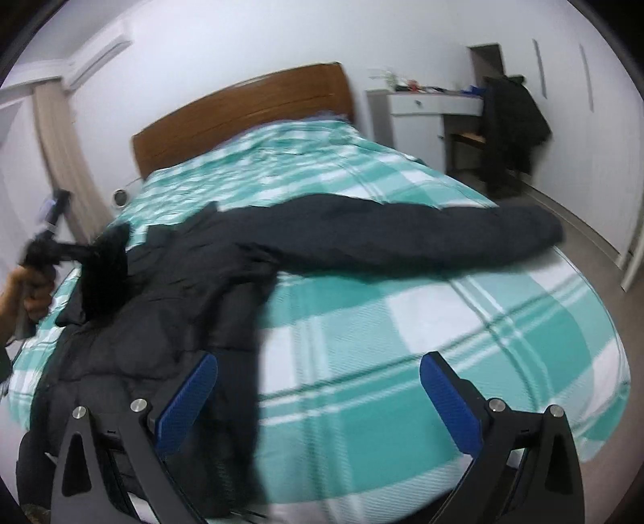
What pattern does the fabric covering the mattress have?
A checked pattern

Relative to the camera, is the point located at (403, 343) nearer than the white desk located at (427, 105)? (Y/N)
Y

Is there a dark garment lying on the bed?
Yes, a dark garment is lying on the bed.

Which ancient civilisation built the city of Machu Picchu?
The Inca civilisation

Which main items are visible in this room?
Bed, black jacket, desk, chair, curtain, air conditioner

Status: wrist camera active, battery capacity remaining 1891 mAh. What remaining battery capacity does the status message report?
The status message reports a remaining battery capacity of 1891 mAh.

